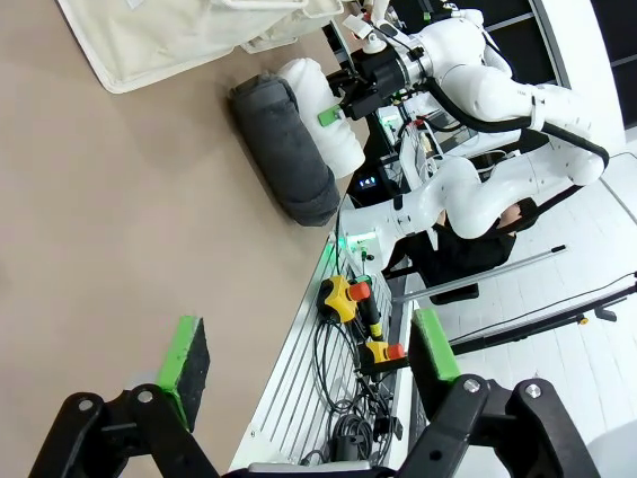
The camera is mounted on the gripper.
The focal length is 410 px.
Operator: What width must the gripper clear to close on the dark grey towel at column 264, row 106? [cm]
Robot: 7.6
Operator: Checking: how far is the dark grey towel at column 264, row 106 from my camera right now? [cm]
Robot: 47.5
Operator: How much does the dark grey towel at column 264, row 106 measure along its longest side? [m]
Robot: 0.211
